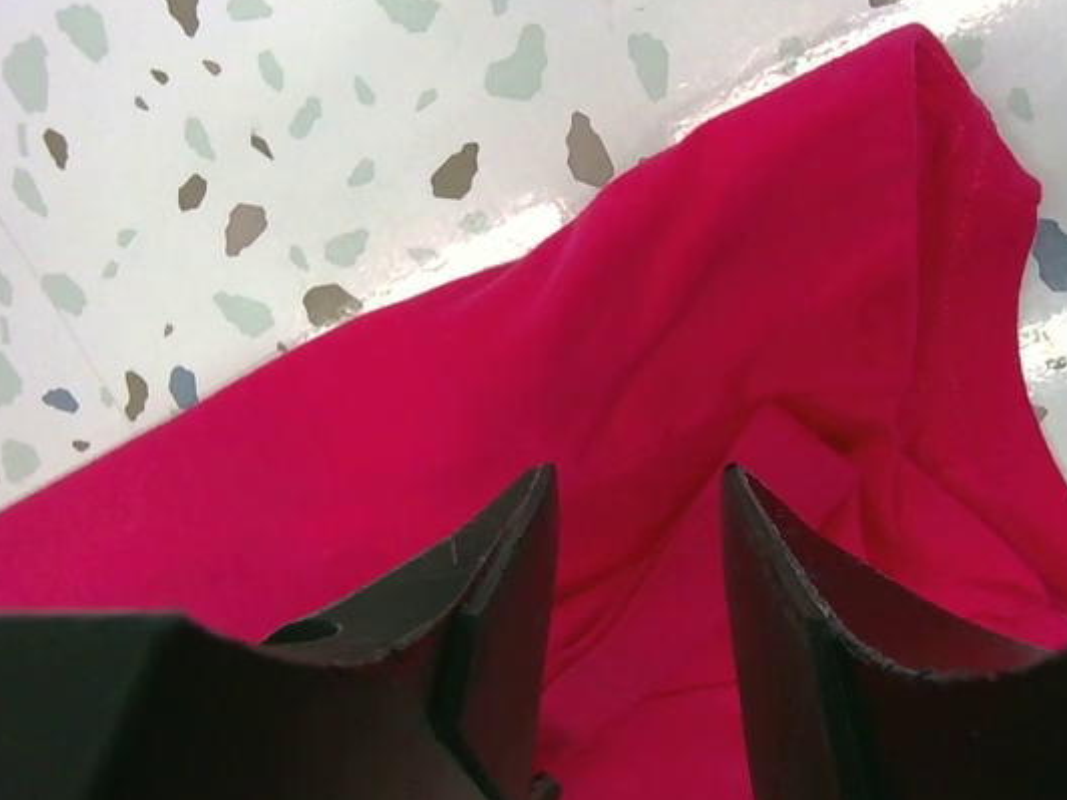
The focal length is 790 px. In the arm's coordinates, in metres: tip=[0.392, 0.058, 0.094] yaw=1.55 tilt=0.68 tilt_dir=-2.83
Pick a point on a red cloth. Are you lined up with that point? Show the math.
Red cloth: pixel (781, 301)
Where the gripper would land if it went straight down: (698, 404)
Offset right in the picture ≈ 0.021 m
Offset up in the picture ≈ 0.028 m
Picture right, in the arm's axes = (cos(yaw), sin(yaw)) = (cos(1.55), sin(1.55)) = (0.021, 1.000)
Picture up, in the arm's axes = (-sin(yaw), cos(yaw)) = (-1.000, 0.021)
Move = offset right · picture right + offset up · picture up = 0.021 · (0.021, 1.000) + 0.028 · (-1.000, 0.021) = (-0.028, 0.022) m
New position = tip + move = (0.392, 0.058) + (-0.028, 0.022) = (0.364, 0.080) m
Length of the move = √((-0.028)² + 0.022²) = 0.036 m
Lined up (within 0.02 m)? 0.036 ≥ 0.02, so no
